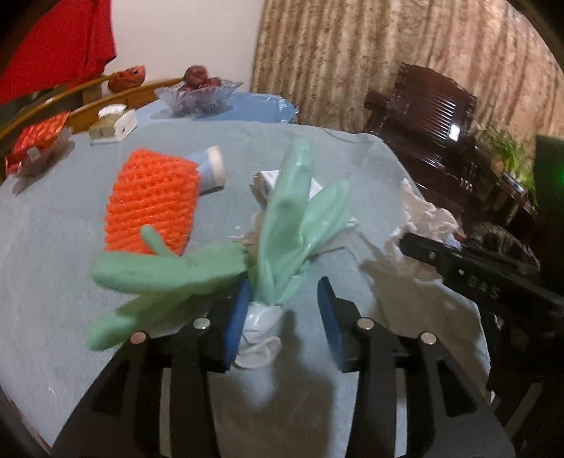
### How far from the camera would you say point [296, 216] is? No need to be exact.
About 0.12 m.

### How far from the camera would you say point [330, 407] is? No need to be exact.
About 0.10 m.

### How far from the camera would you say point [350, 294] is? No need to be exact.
About 0.17 m.

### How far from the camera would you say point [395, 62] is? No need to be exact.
About 1.25 m.

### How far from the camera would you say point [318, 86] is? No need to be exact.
About 1.80 m.

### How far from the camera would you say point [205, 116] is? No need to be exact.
About 0.51 m.

